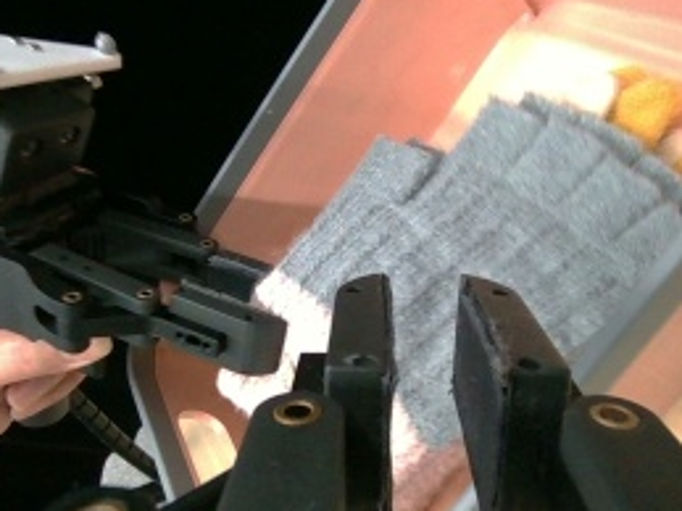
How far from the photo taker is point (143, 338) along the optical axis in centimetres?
20.6

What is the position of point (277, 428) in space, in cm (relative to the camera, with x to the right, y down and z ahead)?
(-0.7, 2.0, 6.5)

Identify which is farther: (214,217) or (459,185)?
(214,217)

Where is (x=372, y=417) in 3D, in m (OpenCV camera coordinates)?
(0.004, 0.021, 0.072)

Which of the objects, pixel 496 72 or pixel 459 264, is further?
pixel 496 72

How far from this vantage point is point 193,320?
0.646 feet

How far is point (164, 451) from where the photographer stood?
23.8cm

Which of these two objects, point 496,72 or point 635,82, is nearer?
point 635,82

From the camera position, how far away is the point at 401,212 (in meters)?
0.202

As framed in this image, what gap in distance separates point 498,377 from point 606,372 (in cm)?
6.5

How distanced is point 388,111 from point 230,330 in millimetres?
145

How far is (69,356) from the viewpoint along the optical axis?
21.4cm

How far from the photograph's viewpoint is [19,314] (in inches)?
7.62

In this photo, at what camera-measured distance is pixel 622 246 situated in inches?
6.37

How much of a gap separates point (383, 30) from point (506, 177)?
4.31 inches

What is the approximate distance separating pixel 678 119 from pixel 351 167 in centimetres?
14.6

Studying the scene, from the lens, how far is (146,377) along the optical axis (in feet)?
0.866
